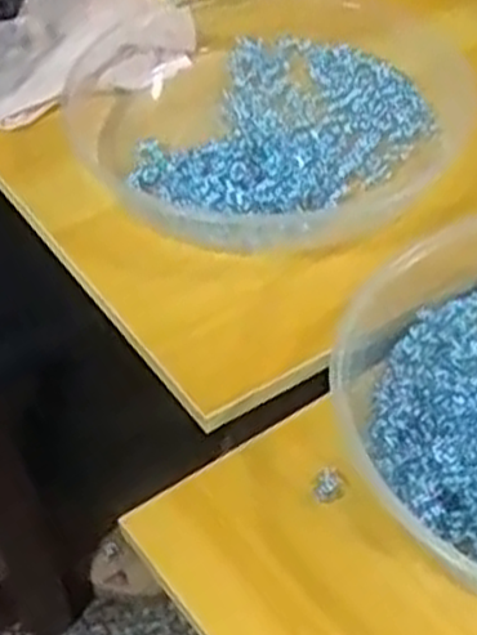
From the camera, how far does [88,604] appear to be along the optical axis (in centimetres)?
93.2

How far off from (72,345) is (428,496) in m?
0.340

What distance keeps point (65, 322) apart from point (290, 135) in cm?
20.0

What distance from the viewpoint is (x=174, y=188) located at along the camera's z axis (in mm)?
541

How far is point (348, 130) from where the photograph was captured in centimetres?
58.8

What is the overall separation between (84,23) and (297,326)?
0.291 meters

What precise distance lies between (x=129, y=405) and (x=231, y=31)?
0.951 ft

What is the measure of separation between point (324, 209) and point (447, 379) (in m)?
0.144

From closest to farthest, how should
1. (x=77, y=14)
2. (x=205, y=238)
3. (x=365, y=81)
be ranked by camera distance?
(x=205, y=238) < (x=365, y=81) < (x=77, y=14)

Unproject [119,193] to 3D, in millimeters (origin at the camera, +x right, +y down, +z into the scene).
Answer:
(-67, -69, 547)

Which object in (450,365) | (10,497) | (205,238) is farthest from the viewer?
(10,497)

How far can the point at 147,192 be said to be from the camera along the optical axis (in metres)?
0.544

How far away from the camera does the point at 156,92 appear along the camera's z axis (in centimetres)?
62.5

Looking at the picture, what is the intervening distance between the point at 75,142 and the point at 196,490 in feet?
0.840

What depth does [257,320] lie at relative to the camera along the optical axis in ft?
1.642

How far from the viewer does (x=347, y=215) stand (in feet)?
1.773

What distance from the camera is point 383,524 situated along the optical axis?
414 millimetres

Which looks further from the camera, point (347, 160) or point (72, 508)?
point (72, 508)

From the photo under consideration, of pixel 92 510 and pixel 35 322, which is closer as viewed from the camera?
pixel 35 322

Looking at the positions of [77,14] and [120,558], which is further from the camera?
[120,558]

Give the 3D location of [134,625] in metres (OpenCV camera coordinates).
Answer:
(-0.101, 0.300, 0.926)

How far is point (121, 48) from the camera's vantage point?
62.8cm

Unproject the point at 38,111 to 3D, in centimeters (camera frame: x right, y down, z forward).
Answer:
(-12.5, -12.8, 61.0)
